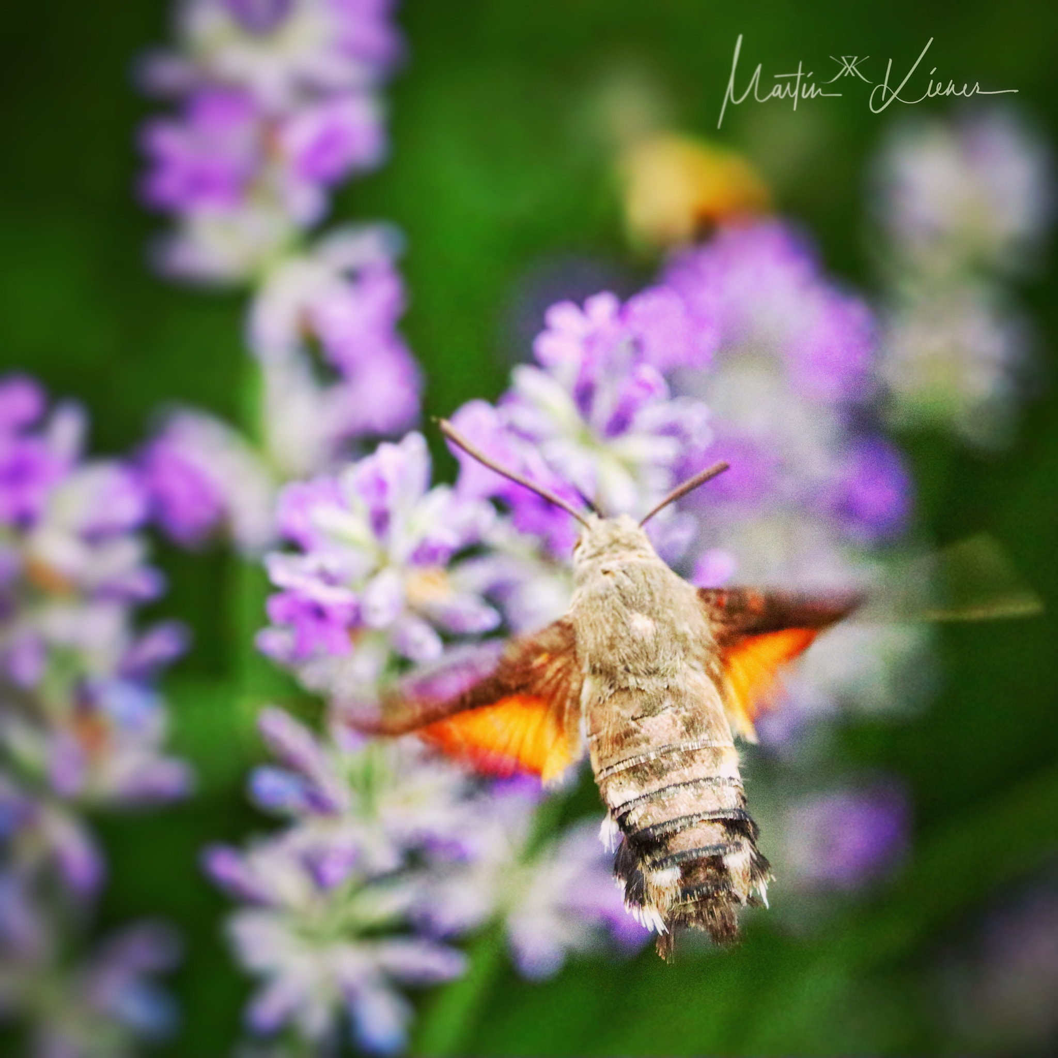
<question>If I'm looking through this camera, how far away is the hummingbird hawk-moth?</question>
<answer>Approx. 0.133 m</answer>
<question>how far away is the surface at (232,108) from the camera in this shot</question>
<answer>Approx. 0.181 m</answer>
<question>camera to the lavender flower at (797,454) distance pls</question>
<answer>Approx. 0.167 m</answer>
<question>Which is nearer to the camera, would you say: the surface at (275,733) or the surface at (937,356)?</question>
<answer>The surface at (275,733)</answer>
